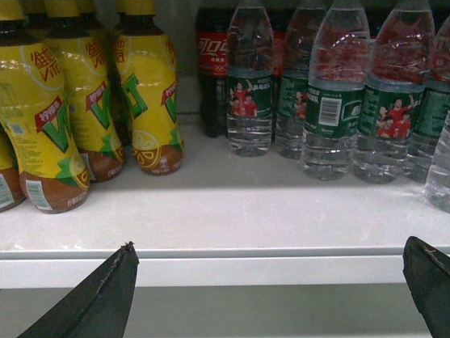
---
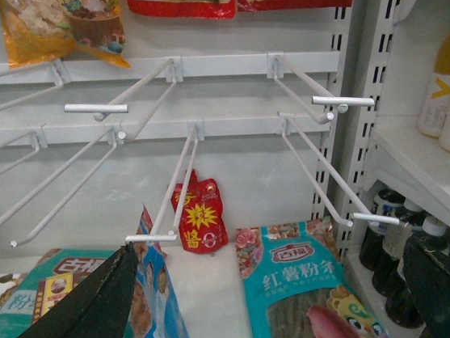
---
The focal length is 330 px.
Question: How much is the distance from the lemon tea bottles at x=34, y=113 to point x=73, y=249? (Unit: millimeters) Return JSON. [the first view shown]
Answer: {"result_mm": 131}

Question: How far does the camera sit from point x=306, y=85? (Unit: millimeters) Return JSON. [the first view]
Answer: {"result_mm": 406}

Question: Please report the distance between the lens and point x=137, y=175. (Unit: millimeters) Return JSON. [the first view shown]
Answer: {"result_mm": 434}

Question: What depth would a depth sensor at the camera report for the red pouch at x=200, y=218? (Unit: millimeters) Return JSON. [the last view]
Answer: {"result_mm": 624}

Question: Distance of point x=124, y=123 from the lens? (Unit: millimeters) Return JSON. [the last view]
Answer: {"result_mm": 517}

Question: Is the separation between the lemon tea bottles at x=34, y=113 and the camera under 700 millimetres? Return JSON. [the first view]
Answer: {"result": true}

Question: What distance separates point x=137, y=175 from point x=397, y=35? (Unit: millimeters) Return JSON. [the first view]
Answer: {"result_mm": 342}

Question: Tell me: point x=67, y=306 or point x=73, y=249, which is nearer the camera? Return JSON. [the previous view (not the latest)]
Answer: {"result": "point x=67, y=306"}

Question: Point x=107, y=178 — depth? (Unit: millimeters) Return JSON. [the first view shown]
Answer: {"result_mm": 418}

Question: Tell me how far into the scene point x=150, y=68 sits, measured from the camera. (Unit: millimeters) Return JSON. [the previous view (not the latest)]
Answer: {"result_mm": 361}

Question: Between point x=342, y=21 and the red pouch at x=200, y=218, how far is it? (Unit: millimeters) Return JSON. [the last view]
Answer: {"result_mm": 413}

